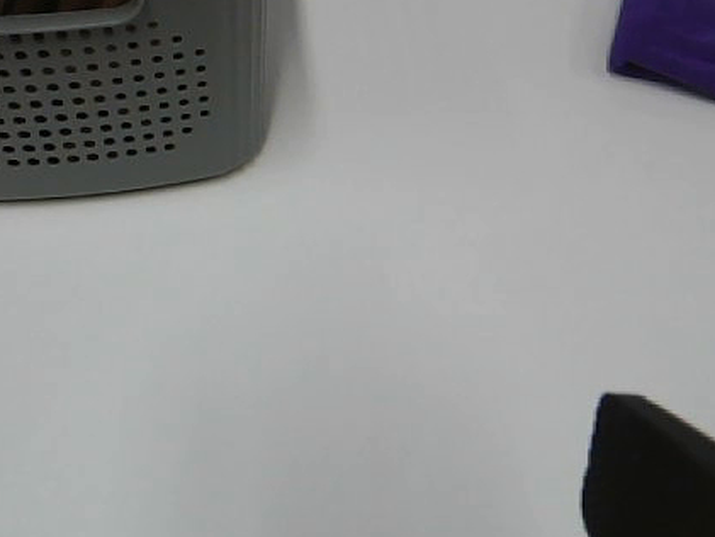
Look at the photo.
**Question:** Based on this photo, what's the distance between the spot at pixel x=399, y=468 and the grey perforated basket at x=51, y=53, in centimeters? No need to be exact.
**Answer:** around 24 centimetres

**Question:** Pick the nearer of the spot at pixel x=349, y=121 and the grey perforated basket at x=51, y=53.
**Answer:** the grey perforated basket at x=51, y=53

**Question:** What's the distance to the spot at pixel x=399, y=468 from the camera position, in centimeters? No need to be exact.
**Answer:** around 38 centimetres

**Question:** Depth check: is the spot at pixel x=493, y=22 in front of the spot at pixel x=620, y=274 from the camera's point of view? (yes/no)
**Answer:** no

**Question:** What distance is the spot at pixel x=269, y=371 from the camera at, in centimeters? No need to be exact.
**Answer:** around 40 centimetres

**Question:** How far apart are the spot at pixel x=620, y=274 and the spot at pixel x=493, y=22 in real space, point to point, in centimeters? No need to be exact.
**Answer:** around 22 centimetres

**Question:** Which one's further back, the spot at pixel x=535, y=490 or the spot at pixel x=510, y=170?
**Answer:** the spot at pixel x=510, y=170

